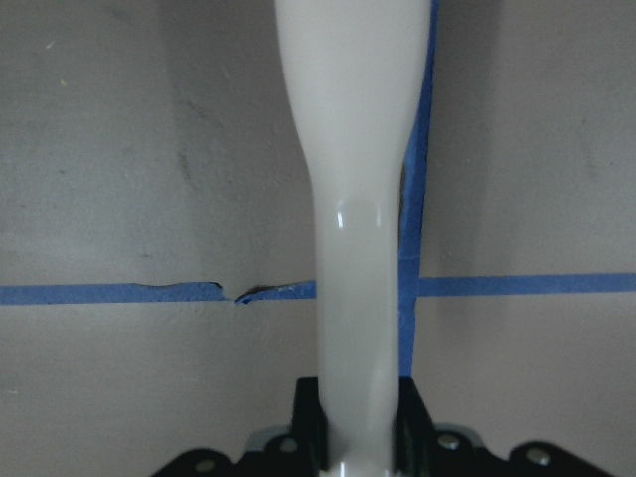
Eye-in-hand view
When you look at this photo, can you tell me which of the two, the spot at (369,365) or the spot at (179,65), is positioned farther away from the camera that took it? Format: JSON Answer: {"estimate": "spot at (179,65)"}
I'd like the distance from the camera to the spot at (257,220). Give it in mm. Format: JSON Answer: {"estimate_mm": 195}
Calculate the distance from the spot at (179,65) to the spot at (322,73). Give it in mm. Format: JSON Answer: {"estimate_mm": 82}
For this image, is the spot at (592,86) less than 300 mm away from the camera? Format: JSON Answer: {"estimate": true}
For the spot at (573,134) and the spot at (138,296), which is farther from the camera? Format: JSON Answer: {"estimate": "spot at (138,296)"}
